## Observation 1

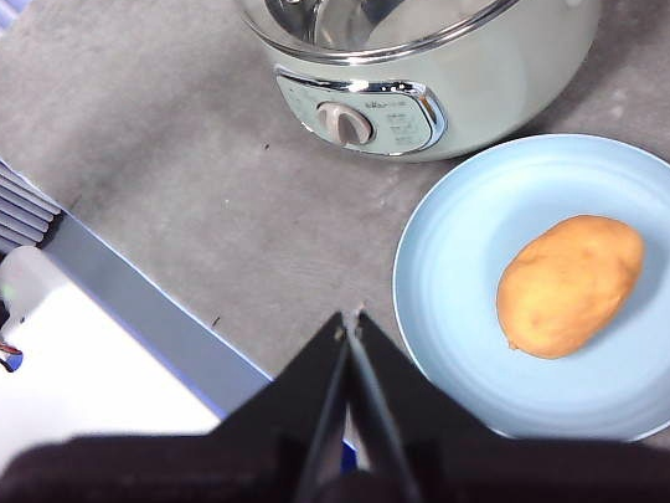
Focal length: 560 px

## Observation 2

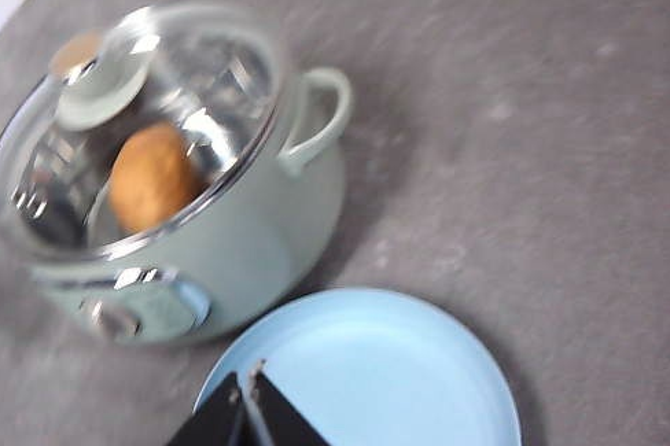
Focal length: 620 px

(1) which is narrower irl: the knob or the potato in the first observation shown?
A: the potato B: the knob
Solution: B
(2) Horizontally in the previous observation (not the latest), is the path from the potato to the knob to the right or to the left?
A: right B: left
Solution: B
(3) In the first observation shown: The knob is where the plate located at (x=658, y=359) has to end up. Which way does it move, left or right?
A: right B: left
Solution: B
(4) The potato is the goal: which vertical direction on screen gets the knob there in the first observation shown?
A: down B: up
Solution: A
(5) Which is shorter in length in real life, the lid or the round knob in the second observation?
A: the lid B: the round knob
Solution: B
